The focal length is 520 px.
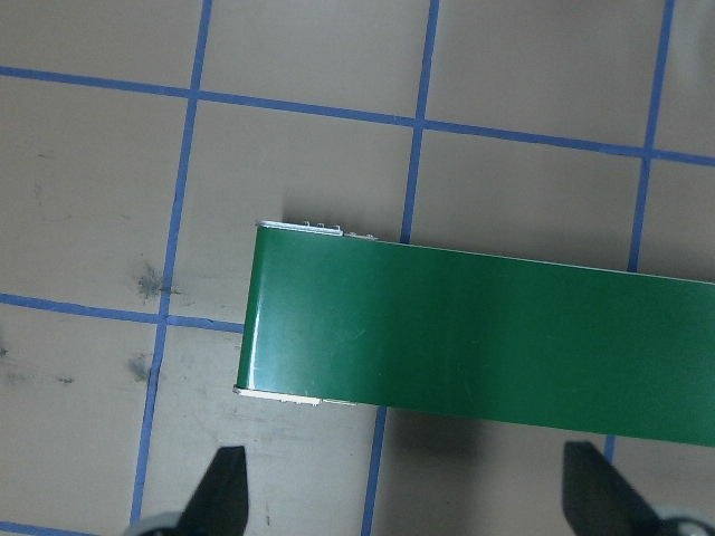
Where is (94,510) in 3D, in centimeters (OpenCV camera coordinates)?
(-28.2, 25.8, 53.9)

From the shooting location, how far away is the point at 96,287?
1.784 ft

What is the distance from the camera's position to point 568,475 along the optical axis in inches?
5.57

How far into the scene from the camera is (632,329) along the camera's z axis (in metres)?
0.470

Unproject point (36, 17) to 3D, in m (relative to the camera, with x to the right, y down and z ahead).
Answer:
(-0.351, -0.265, 0.548)

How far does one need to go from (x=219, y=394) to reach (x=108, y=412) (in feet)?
0.386

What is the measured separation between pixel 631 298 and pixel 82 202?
1.825ft

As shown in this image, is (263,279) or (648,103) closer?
(263,279)

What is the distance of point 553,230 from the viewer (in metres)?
0.546

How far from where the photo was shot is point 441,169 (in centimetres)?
54.7

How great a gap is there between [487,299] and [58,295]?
0.441 m

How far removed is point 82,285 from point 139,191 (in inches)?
4.55

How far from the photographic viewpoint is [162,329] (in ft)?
1.780

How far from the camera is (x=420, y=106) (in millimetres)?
548

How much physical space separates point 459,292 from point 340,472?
233 mm

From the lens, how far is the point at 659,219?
1.793ft

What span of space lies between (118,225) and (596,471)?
1.748 feet

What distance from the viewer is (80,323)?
1.781ft

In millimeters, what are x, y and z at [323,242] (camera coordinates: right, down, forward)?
(-37, -20, 475)

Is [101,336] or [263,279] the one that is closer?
[263,279]

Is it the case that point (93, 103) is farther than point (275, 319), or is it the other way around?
point (93, 103)
